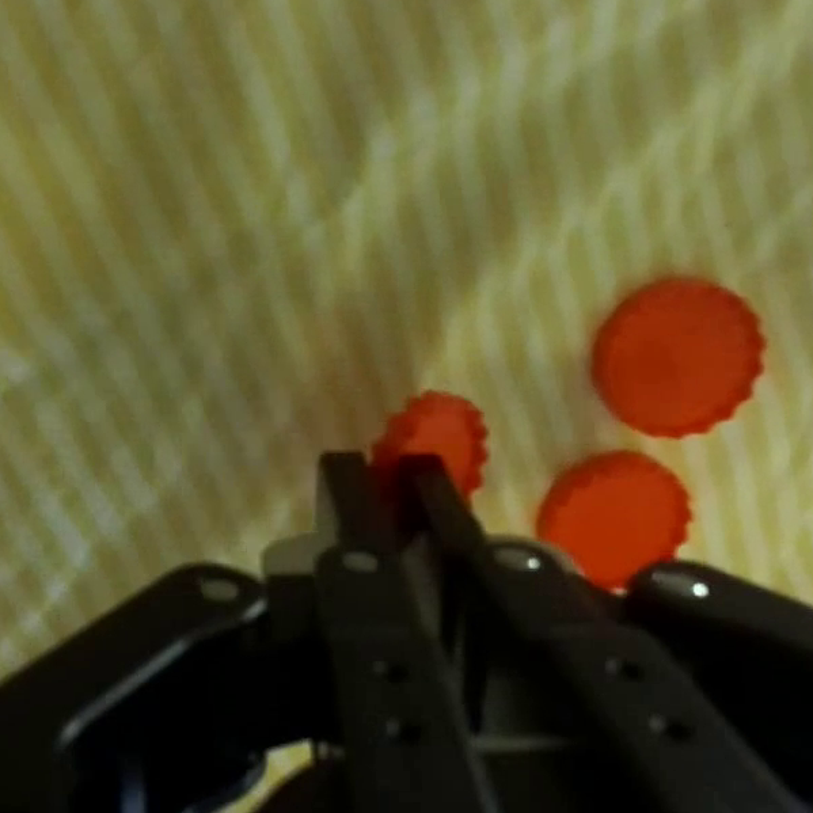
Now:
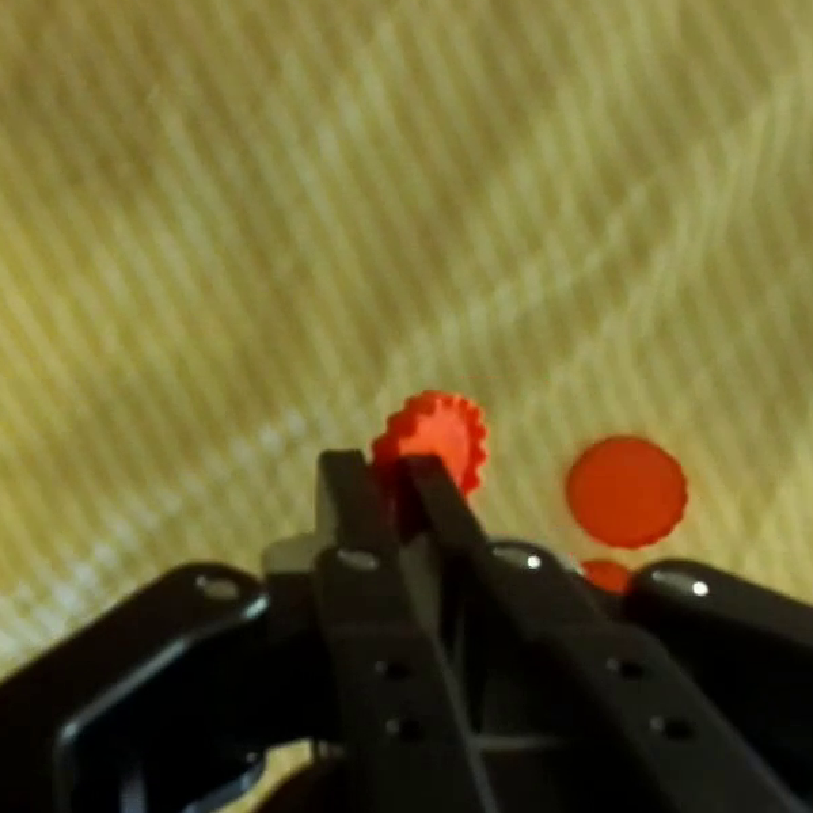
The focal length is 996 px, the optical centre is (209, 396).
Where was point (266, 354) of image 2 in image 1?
[170, 129]
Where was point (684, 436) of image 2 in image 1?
[763, 277]
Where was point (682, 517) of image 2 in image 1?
[747, 396]
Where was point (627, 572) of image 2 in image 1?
[660, 468]
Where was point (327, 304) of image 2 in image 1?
[273, 46]
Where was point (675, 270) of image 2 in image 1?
[804, 20]
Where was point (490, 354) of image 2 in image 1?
[516, 145]
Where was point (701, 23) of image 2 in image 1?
out of view
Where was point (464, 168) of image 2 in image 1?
out of view
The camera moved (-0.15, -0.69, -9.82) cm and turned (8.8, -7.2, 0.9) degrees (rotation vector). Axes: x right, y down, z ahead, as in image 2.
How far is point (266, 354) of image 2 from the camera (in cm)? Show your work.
Match in image 1: (170, 129)
Lens distortion: small
Without the rotation = (170, 129) rotated by (-8.8, 7.2, -0.9) degrees = (292, 287)
Disparity in y = 287 - 354 = -67 px
Pixels from centre = 287 - 396 = -109 px
Depth = (focal length * move down - pixels from centre * move ahead) / disparity = (996 * (-0.69) - (-109) * (-9.82)) / (-67) = (-687.24 - 1070.38) / (-67) = -1757.62 / (-67) = 26.2 cm
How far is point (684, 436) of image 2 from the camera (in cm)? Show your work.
Match in image 1: (763, 277)
Lens distortion: small
Without the rotation = (763, 277) rotated by (-8.8, 7.2, -0.9) degrees = (934, 417)
Disparity in x = 934 - 684 = 250 px
Pixels from centre = 934 - 209 = 725 px
Depth = (focal length * move right - pixels from centre * move ahead) / disparity = (996 * (-0.15) - 725 * (-9.82)) / 250 = (-149.4 - (-7119.5)) / 250 = 6970.1 / 250 = 27.9 cm
